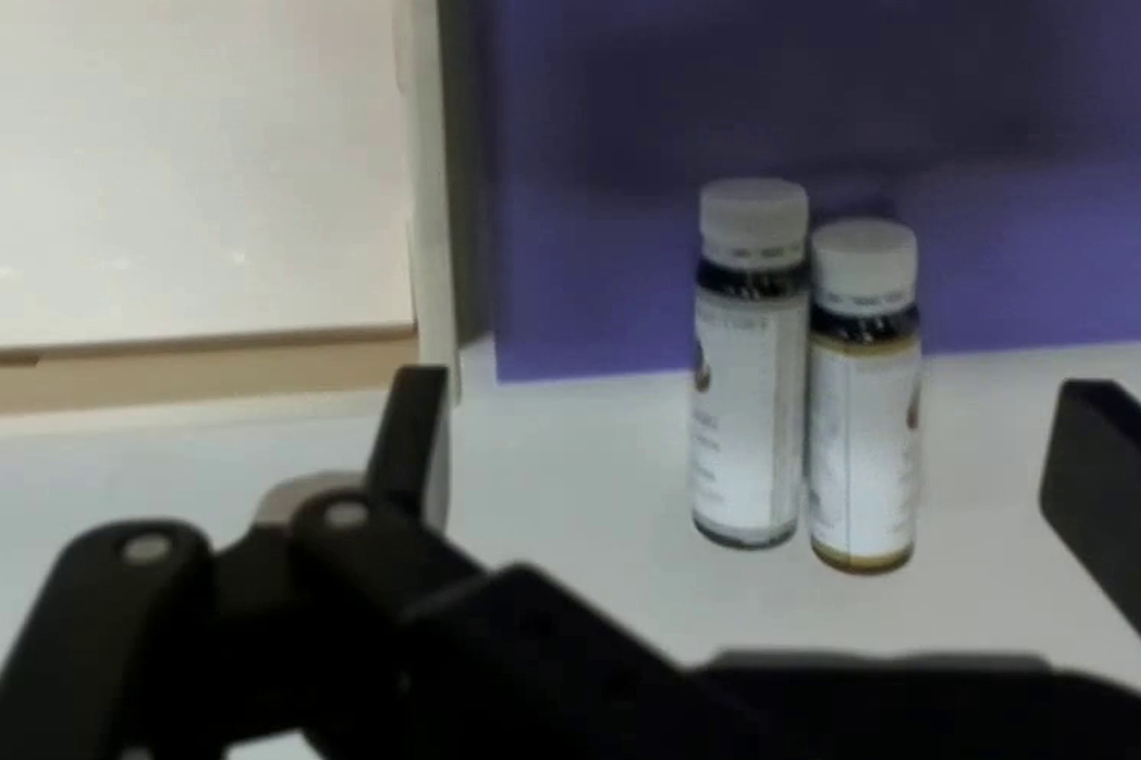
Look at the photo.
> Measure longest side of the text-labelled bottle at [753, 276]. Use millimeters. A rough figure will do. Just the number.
85
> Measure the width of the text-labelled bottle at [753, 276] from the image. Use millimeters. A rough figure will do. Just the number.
24
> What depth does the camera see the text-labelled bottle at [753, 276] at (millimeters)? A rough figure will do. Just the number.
235
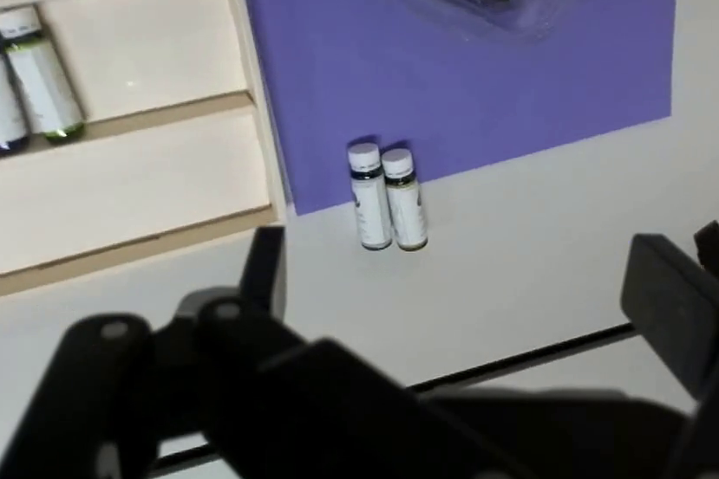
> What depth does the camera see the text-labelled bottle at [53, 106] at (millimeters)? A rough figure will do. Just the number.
377
